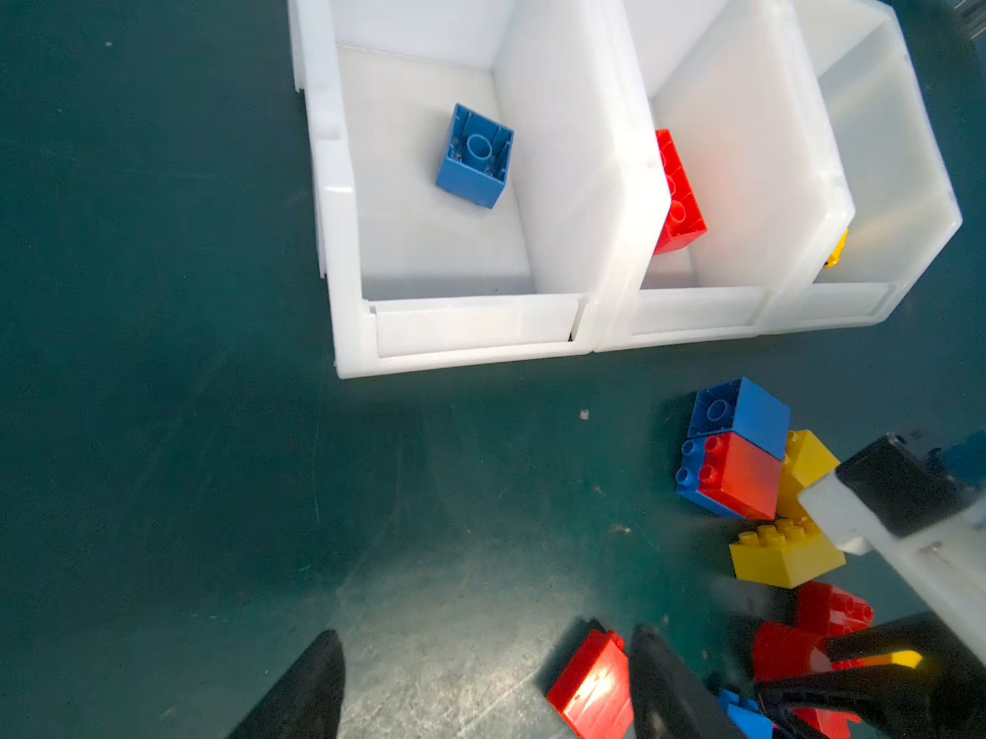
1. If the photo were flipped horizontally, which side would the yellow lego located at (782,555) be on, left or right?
left
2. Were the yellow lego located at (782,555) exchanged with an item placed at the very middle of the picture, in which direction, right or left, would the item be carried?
right
